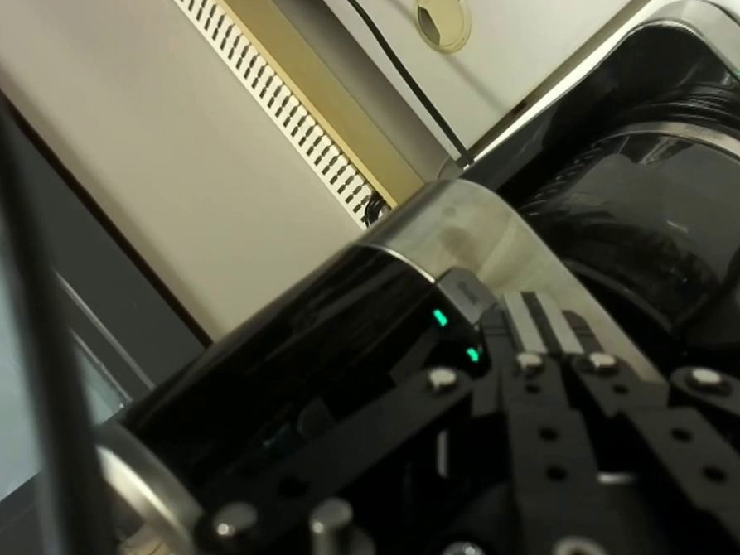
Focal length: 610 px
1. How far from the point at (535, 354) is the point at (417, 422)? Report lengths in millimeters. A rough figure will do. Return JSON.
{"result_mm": 36}
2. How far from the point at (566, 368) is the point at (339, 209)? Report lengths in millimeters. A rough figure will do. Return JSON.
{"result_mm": 580}
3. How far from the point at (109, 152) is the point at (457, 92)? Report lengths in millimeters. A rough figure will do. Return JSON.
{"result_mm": 378}
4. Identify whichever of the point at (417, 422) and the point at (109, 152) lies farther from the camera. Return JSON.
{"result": "point at (109, 152)"}
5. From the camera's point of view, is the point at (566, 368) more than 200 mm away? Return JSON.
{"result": false}
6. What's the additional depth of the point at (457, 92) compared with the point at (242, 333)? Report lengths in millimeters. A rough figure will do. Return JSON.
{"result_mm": 533}
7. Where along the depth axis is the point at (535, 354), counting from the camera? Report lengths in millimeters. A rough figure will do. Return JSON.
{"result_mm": 129}
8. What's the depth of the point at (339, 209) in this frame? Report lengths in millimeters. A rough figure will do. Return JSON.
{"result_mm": 697}
